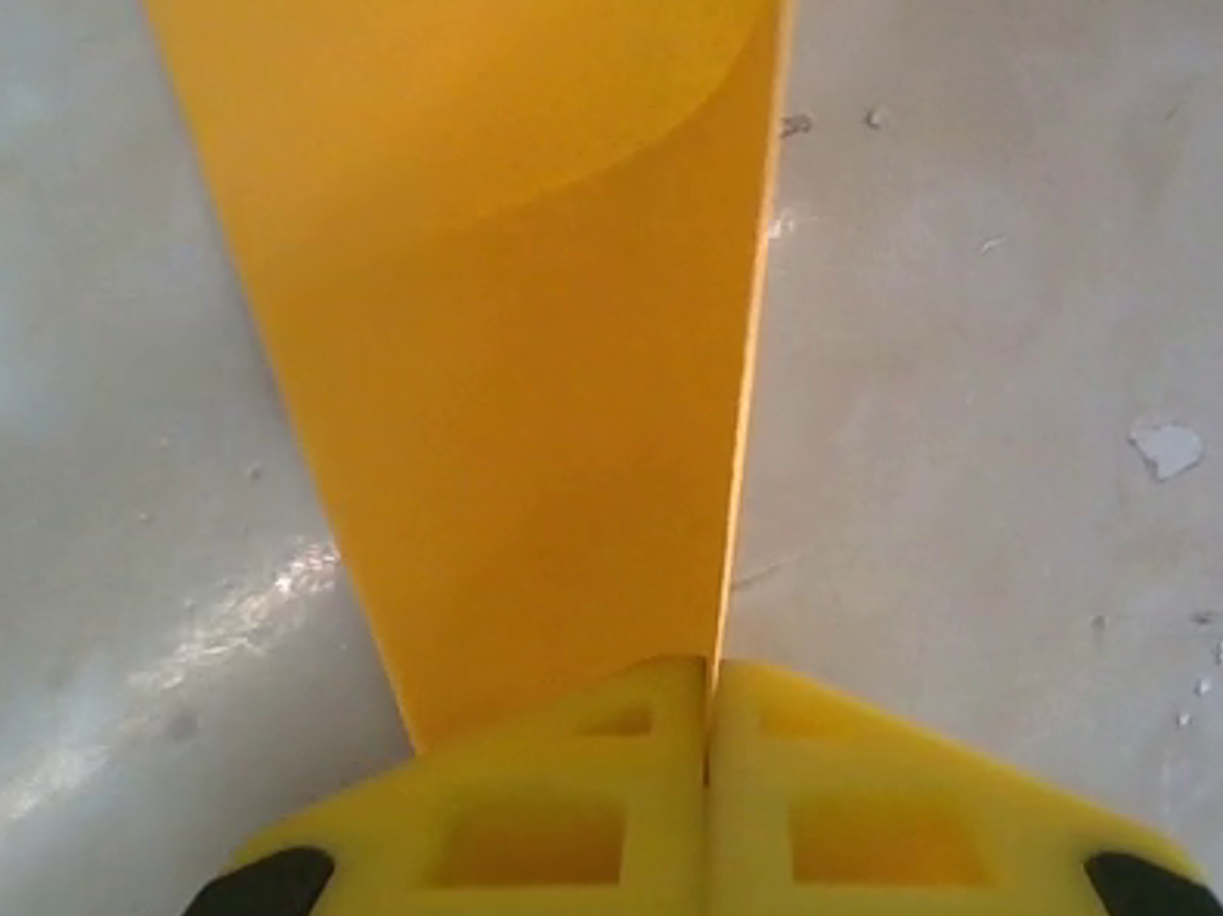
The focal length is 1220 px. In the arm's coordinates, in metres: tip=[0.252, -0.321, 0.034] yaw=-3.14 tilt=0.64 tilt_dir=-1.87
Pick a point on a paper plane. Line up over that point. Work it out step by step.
Paper plane: pixel (472, 85)
Going straight down, the gripper lands at: (660, 678)
Offset right in the picture ≈ -0.020 m
Offset up in the picture ≈ 0.054 m
Picture right, in the arm's axes = (cos(yaw), sin(yaw)) = (cos(-3.14), sin(-3.14)) = (-1.000, -0.002)
Picture up, in the arm's axes = (-sin(yaw), cos(yaw)) = (0.002, -1.000)
Move = offset right * picture right + offset up * picture up = -0.020 * (-1.000, -0.002) + 0.054 * (0.002, -1.000) = (0.020, -0.054) m
Goal = tip + move = (0.252, -0.321) + (0.020, -0.054) = (0.272, -0.375) m
Distance to move = sqrt(0.020^2 + (-0.054)^2) = 0.058 m
Lined up before moving (within 0.02 m)? 0.058 >= 0.02, so no
